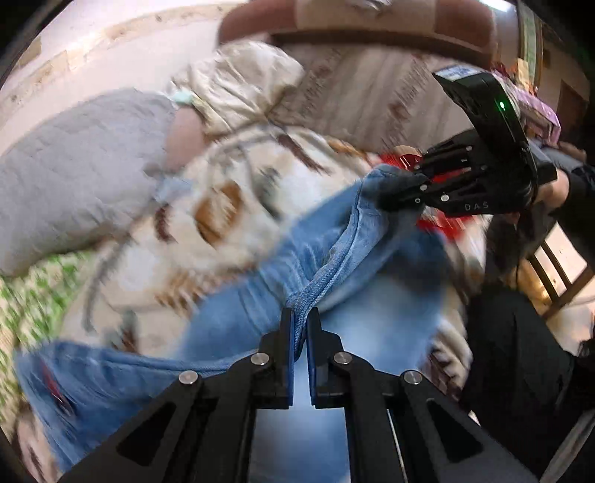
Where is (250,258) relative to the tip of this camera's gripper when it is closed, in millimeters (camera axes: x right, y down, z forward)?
(-59, -31, 162)

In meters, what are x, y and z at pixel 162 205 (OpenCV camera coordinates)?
(-0.275, -0.103, 0.403)

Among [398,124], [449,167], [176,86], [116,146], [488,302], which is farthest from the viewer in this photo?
[176,86]

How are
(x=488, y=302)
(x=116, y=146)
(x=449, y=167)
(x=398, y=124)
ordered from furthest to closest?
(x=398, y=124) → (x=116, y=146) → (x=488, y=302) → (x=449, y=167)

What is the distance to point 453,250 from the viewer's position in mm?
291

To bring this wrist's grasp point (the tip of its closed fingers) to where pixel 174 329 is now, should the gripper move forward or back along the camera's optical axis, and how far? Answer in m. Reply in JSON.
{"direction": "forward", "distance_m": 0.116}

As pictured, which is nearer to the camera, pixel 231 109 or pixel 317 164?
pixel 317 164

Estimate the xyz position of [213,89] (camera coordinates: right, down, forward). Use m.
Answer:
(-0.246, -0.491, 0.514)

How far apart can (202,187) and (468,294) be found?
20.00 inches

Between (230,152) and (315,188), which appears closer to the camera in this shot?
(315,188)

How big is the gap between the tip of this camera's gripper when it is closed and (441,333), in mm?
196

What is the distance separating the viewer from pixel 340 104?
483 mm

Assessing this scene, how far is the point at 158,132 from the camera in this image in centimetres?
41.5

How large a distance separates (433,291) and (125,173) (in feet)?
1.774

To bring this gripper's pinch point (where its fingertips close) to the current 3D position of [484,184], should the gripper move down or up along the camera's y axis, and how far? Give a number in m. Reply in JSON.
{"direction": "up", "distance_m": 0.089}

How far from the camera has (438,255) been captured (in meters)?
0.283

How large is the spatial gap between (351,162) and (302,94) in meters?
0.317

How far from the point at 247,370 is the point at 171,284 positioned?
272 millimetres

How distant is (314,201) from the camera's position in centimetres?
37.9

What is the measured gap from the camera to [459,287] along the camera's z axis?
0.252 metres

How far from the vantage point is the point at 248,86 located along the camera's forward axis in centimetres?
53.4

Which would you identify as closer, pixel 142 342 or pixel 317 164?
pixel 142 342

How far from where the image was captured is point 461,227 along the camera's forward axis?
0.315 metres

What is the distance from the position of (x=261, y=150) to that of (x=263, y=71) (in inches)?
11.20

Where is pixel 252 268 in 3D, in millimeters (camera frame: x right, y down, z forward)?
(-54, 16, 280)

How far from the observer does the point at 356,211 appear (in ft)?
0.601

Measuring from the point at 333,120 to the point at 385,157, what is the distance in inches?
7.72
